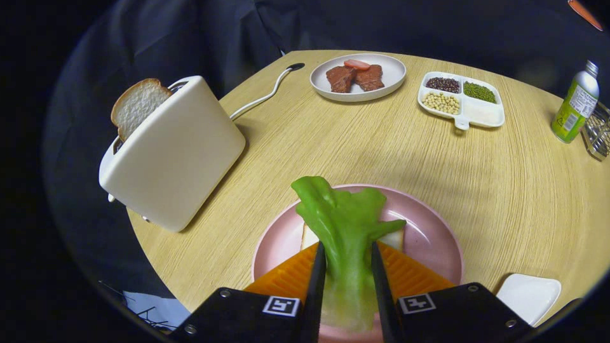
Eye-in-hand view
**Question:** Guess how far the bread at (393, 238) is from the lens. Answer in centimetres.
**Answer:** 16.4

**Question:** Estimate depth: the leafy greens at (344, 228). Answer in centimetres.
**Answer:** 15.0

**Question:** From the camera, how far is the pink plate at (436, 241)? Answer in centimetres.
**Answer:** 15.6

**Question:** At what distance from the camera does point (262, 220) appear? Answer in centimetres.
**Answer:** 25.7

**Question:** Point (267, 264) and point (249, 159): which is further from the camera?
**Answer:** point (249, 159)

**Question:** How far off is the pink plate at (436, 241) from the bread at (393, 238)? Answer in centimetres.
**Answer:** 4.4

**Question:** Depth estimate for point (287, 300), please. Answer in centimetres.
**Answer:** 7.2

